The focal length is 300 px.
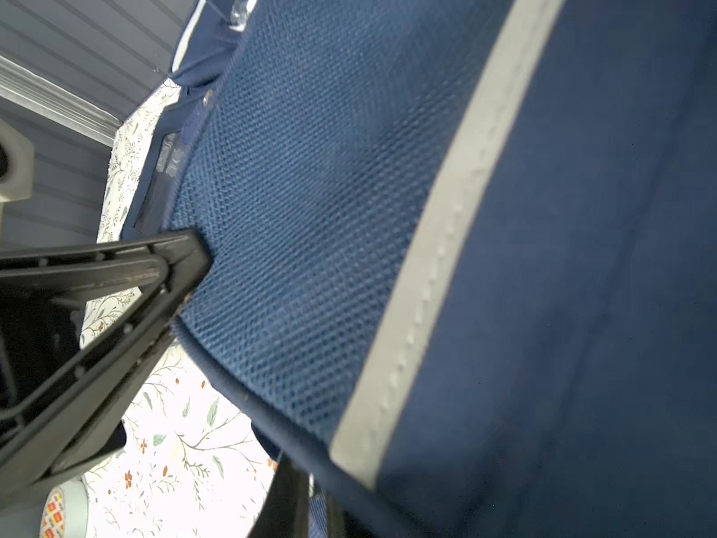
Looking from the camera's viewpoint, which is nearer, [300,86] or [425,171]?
[425,171]

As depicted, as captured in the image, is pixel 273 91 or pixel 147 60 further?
pixel 147 60

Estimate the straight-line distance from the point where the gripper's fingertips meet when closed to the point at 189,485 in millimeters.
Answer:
279

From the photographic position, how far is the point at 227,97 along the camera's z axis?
10.1 cm

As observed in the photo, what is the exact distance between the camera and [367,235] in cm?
6.4

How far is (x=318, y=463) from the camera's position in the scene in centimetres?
6.2

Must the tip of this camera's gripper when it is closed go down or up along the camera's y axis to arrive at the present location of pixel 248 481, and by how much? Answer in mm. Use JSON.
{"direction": "down", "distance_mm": 116}

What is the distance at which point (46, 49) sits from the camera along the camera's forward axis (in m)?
0.447

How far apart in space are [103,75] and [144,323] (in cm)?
69.1

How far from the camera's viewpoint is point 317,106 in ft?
0.270

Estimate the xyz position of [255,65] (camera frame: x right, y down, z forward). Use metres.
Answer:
(-0.036, -0.065, 0.098)

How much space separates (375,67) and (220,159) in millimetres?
55

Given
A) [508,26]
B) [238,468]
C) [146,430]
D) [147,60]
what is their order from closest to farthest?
[508,26]
[238,468]
[146,430]
[147,60]

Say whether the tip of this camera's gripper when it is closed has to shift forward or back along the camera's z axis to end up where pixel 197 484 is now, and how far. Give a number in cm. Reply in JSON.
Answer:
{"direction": "forward", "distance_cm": 17.7}

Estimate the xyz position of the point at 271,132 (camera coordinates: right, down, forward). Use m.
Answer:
(-0.027, -0.039, 0.089)

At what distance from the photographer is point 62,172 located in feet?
1.739

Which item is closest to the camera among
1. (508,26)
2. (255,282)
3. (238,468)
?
(508,26)

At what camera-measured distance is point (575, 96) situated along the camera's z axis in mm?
49

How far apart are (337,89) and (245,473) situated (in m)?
0.279

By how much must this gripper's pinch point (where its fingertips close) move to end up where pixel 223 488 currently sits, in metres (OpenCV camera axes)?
(-0.106, 0.132, 0.161)

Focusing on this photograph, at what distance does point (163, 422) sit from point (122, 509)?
120mm

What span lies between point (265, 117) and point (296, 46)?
0.024 metres

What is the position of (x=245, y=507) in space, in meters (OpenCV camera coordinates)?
(-0.093, 0.182, 0.241)

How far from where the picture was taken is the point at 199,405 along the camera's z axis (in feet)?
0.955

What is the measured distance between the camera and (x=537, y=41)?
0.169 ft

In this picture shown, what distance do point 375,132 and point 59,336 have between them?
12.4 centimetres

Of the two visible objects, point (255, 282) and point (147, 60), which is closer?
point (255, 282)
